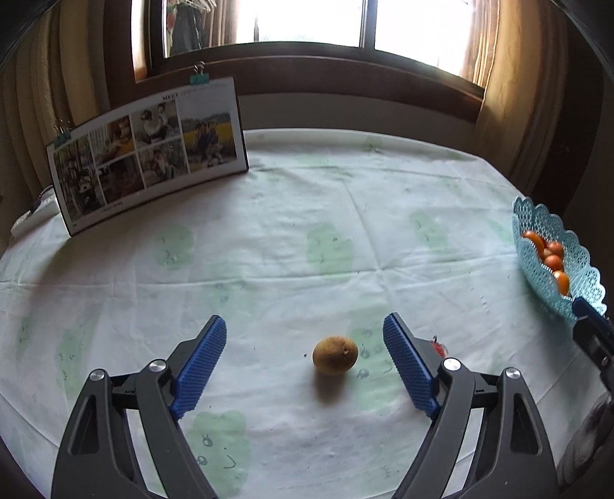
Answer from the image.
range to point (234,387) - 12.8 cm
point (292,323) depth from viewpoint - 16.5 cm
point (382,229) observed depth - 23.9 cm
